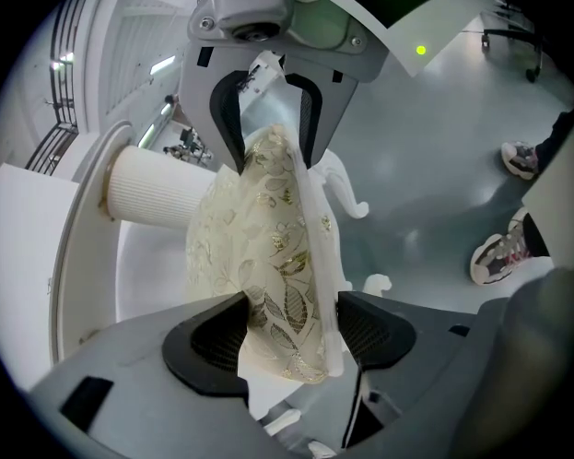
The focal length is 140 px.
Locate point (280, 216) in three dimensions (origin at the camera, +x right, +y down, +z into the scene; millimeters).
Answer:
(-4, -9, 94)

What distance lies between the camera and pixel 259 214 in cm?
9.9

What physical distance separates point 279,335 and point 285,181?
0.104 m

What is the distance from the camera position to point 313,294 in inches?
2.92

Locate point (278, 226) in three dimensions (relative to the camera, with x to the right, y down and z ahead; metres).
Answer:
(-0.005, -0.002, 0.092)

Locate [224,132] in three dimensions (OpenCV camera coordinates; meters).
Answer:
(-0.050, -0.077, 0.092)

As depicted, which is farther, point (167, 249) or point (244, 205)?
point (167, 249)

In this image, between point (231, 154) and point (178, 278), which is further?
point (178, 278)

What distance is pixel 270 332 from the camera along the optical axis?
0.249ft

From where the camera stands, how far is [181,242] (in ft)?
2.622

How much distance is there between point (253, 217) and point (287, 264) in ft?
0.139

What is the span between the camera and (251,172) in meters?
0.112

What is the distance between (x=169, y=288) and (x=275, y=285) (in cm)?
94.2

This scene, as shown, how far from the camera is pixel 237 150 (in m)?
0.113

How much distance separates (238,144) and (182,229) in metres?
0.584

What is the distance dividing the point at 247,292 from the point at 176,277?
0.926 m

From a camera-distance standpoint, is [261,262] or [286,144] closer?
[261,262]

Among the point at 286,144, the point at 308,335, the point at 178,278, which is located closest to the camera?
the point at 308,335

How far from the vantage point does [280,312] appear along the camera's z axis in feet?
0.249

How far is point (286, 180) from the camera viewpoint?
0.329 feet

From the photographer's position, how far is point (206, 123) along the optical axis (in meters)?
0.081

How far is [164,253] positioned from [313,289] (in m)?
0.997

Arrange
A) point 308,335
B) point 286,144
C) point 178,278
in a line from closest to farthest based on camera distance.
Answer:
point 308,335, point 286,144, point 178,278
